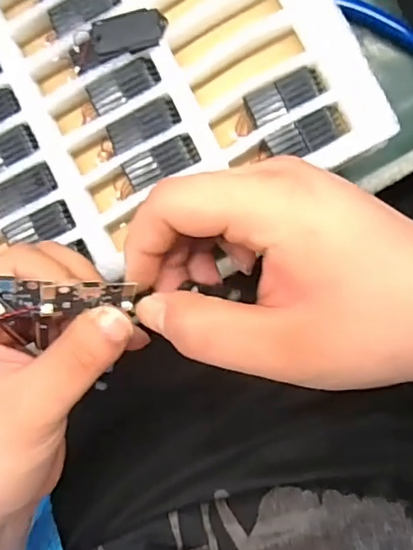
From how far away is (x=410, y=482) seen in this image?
0.931 ft

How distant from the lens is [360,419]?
1.077 feet

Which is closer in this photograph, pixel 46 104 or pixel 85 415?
pixel 46 104

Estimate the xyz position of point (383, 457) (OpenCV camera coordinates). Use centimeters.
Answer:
(9.3, 9.6, 30.8)

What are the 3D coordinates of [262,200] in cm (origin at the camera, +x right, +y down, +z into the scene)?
(1.9, -2.6, 17.9)

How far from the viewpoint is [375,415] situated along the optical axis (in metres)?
0.328

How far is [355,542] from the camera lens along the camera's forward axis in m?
0.257

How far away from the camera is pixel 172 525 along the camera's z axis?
11.30 inches

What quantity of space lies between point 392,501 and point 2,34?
1.031 ft

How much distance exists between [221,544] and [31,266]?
0.564ft

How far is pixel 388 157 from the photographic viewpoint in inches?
14.31

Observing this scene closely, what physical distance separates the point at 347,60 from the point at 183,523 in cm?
25.6

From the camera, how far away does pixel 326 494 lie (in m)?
0.277

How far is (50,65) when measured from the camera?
28.2 cm

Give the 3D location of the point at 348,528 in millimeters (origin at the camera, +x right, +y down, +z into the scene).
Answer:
(63, 114, 263)

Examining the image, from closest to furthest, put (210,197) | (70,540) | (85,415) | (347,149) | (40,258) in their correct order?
(210,197), (40,258), (347,149), (70,540), (85,415)

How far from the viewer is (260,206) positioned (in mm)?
179

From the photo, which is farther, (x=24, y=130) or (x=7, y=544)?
(x=24, y=130)

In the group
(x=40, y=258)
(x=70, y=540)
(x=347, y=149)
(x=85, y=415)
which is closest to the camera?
(x=40, y=258)

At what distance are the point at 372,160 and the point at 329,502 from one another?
0.214 meters

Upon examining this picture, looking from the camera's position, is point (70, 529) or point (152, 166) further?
point (70, 529)

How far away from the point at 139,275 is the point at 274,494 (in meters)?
0.143

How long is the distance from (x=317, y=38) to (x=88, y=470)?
0.307 meters
